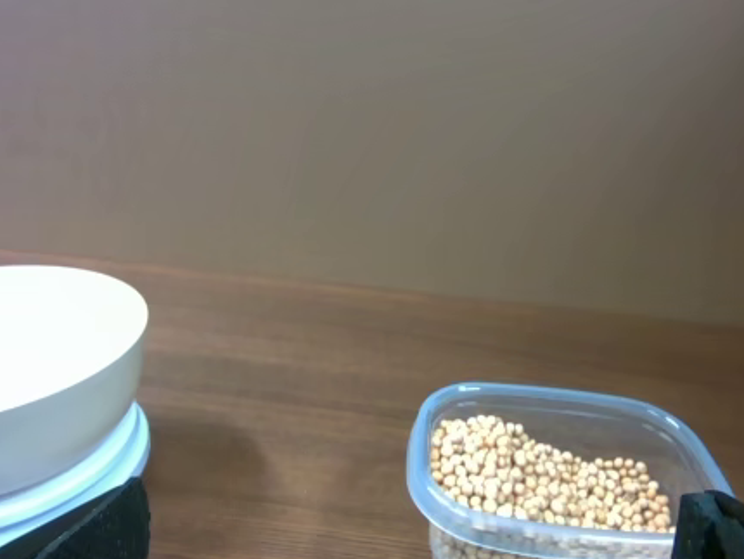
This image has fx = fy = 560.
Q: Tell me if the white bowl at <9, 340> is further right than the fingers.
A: Nope
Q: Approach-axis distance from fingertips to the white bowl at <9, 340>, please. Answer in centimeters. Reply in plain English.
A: Depth-wise, along the approach, the white bowl at <9, 340> lies in front of the fingers by 24.1 centimeters.
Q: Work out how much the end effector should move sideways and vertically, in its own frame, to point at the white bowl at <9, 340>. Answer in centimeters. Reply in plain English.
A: To center the white bowl at <9, 340> on the tool axis, the gripper moves 26.4 centimeters to the left and 9.3 centimeters down.
